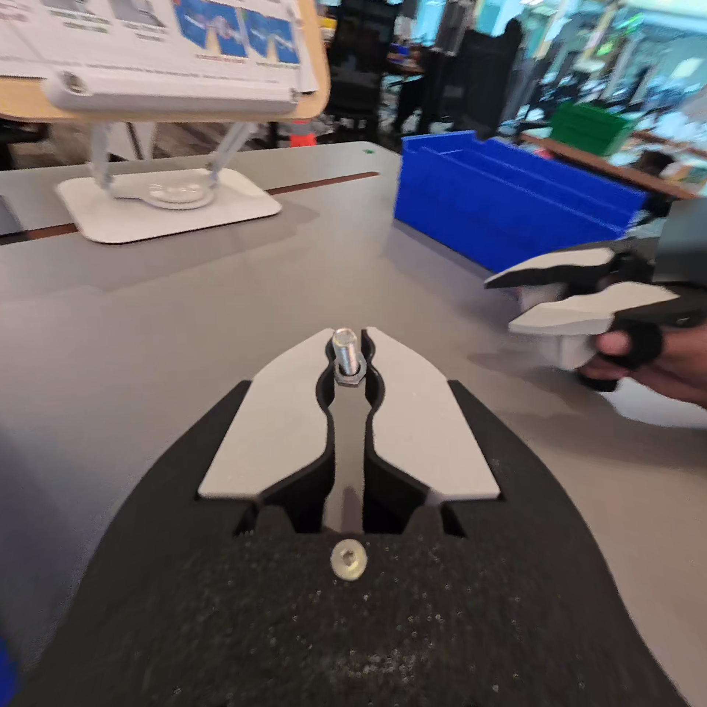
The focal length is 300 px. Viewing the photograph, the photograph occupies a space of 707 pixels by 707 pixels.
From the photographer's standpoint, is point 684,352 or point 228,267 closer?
point 684,352

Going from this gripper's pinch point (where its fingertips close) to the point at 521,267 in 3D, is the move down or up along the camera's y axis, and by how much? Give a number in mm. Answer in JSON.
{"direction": "up", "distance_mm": 60}

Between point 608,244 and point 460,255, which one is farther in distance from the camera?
point 460,255

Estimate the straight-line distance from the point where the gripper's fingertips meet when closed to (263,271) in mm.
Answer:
215

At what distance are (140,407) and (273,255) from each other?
21.4cm

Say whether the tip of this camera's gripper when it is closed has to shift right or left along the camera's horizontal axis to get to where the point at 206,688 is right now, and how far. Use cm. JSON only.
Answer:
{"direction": "left", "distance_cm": 1.7}

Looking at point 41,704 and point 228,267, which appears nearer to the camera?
point 41,704

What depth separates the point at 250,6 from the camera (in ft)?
0.93

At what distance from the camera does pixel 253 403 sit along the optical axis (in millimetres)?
86

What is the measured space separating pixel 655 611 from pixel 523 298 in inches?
8.69

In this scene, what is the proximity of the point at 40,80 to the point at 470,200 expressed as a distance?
1.308 feet

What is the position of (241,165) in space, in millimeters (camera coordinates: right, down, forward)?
(-190, -318, 502)

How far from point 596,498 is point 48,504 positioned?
338 mm

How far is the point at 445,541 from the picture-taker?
2.03 inches

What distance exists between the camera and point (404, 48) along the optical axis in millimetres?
2732

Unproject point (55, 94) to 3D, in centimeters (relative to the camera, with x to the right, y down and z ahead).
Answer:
(-20.4, -17.7, 20.3)

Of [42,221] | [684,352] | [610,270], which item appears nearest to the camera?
[684,352]

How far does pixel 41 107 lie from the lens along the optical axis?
0.21 m

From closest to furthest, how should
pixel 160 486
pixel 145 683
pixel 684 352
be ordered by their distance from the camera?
1. pixel 145 683
2. pixel 160 486
3. pixel 684 352

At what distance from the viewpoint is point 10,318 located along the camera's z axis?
22.7 cm

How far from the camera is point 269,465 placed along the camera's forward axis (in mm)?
69

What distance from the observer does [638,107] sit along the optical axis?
2555 mm

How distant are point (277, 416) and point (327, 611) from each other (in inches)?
1.84

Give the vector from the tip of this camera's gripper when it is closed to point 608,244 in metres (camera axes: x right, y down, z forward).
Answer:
(0.209, -0.079, 0.098)

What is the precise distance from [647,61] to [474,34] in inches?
164.76

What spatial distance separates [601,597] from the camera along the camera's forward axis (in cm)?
4.8

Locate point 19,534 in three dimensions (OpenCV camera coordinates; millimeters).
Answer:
(-164, 89, 146)
